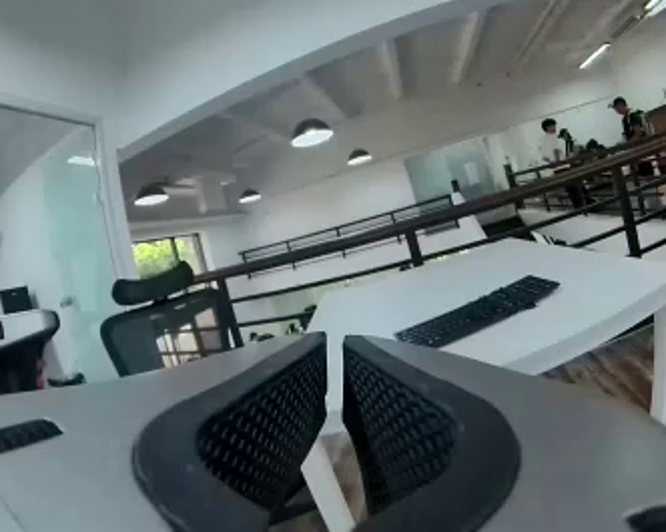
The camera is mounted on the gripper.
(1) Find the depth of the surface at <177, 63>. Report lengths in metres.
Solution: 1.716 m
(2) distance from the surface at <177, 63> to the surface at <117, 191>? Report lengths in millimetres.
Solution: 1055 mm
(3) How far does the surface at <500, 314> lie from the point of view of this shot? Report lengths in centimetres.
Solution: 67.5 cm
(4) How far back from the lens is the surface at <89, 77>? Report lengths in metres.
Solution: 1.659 m
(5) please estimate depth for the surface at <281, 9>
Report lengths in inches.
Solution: 57.1 in
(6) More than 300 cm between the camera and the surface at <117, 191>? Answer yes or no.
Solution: no
